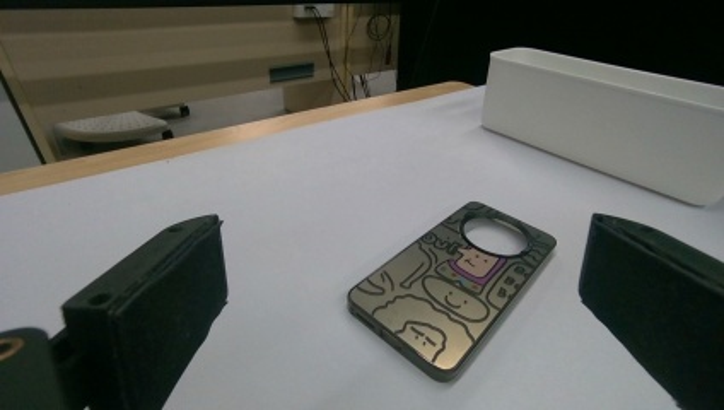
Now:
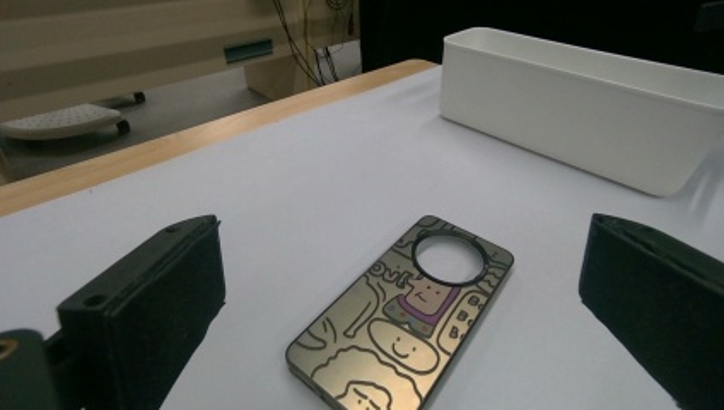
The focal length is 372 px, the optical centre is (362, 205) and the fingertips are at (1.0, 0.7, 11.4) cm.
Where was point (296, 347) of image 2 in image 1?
[357, 291]
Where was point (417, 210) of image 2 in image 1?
[461, 199]
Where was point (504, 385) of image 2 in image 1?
[550, 341]
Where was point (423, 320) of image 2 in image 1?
[473, 281]
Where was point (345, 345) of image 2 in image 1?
[402, 294]
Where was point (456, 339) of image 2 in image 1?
[504, 298]
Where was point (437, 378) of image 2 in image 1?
[488, 326]
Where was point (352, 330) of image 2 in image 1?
[408, 282]
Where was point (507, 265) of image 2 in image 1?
[550, 246]
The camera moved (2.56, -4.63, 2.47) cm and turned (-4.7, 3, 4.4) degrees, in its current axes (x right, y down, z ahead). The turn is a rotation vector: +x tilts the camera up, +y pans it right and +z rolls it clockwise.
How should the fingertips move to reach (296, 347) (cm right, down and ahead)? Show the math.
Same point in image 1: (357, 291)
Lens distortion: small
Corrected for the turn = (357, 291) rotated by (4.7, -3, -4.4) degrees = (343, 260)
Disparity in y = 260 - 347 = -87 px
Pixels from centre = 260 - 205 = 55 px
Depth = (focal length * move down - pixels from centre * move ahead) / disparity = (372 * (-4.63) - 55 * 2.47) / (-87) = (-1722.36 - 135.85) / (-87) = -1858.21 / (-87) = 21.4 cm
Right of the camera = (x - centre x) * depth / focal length = (296 - 362) * 21.4 / 372 = -3.8 cm
Down from the camera = (y - centre y) * depth / focal length = (347 - 205) * 21.4 / 372 = 8.2 cm
Offset = (right, down, depth) - fingertips = (-3.8, 8.2, 21.4) - (1.0, 0.7, 11.4) = (-4.8, 7.5, 10.0) cm
Is that point where the fingertips would close? no
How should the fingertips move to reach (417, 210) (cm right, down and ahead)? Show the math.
Same point in image 1: (461, 199)
Lens distortion: small
Corrected for the turn = (461, 199) rotated by (4.7, -3, -4.4) degrees = (439, 162)
Disparity in y = 162 - 210 = -48 px
Pixels from centre = 162 - 205 = -43 px
Depth = (focal length * move down - pixels from centre * move ahead) / disparity = (372 * (-4.63) - (-43) * 2.47) / (-48) = (-1722.36 - (-106.21)) / (-48) = -1616.15 / (-48) = 33.7 cm
Right of the camera = (x - centre x) * depth / focal length = (417 - 362) * 33.7 / 372 = 5.0 cm
Down from the camera = (y - centre y) * depth / focal length = (210 - 205) * 33.7 / 372 = 0.5 cm
Offset = (right, down, depth) - fingertips = (5.0, 0.5, 33.7) - (1.0, 0.7, 11.4) = (4.0, -0.2, 22.3) cm
Is that point where the fingertips would close? no
